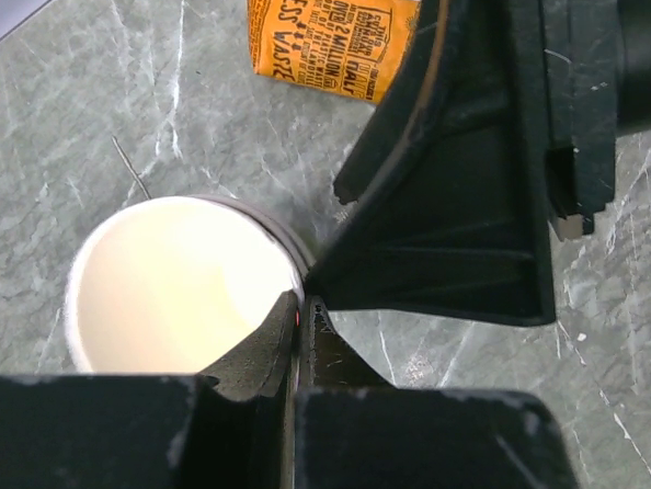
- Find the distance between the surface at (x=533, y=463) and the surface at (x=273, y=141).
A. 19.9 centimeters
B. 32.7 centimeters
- B
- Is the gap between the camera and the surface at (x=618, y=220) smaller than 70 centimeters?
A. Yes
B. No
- A
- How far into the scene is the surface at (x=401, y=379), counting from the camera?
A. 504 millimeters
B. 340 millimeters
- B
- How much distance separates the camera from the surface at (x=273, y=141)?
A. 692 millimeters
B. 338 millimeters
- B
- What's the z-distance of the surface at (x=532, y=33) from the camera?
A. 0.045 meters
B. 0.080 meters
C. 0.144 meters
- B
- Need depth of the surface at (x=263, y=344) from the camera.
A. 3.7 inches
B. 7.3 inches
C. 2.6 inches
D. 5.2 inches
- A
